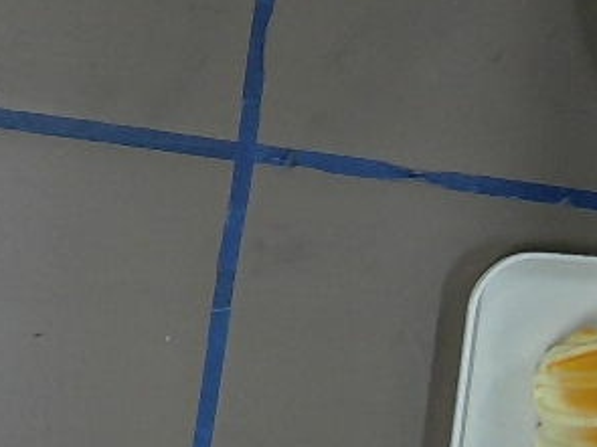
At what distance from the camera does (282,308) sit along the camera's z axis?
503mm

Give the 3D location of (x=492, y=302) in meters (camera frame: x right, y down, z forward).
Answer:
(0.105, 0.043, 0.518)

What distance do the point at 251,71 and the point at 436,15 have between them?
99mm

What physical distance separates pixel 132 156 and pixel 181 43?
6.2 centimetres

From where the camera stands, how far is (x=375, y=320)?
511mm

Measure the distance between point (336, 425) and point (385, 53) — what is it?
0.664 ft

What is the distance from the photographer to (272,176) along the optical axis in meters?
0.490

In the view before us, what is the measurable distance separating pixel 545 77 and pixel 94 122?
0.236 metres

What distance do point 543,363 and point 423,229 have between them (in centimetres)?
9.6

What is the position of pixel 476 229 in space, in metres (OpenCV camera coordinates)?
(0.095, 0.003, 0.512)

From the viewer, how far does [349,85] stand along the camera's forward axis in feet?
1.604

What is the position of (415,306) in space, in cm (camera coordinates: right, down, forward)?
(6.3, 4.5, 51.4)

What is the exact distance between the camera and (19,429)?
0.492m

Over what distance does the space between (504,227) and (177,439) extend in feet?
0.693

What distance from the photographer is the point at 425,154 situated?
1.642ft

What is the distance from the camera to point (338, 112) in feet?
1.608

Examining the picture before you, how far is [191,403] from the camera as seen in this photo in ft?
1.652

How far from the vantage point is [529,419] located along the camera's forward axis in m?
0.533

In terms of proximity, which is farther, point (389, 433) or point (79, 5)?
point (389, 433)

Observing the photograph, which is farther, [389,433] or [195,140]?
[389,433]
